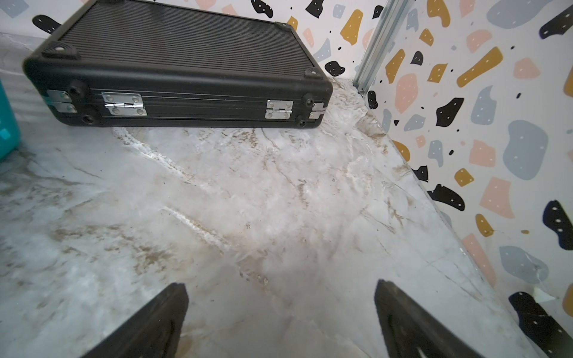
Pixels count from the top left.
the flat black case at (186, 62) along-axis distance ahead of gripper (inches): 7.1
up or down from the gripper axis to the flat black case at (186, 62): up
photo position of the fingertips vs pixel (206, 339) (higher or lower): higher
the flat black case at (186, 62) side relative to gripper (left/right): left
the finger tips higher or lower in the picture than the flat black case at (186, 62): lower
